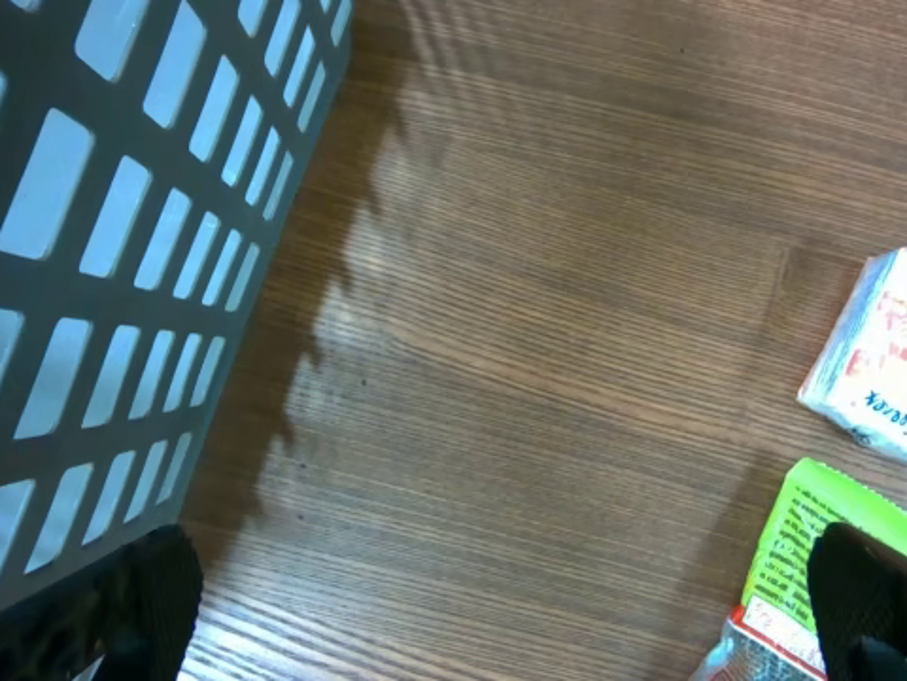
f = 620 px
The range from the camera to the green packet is 9.9 in.
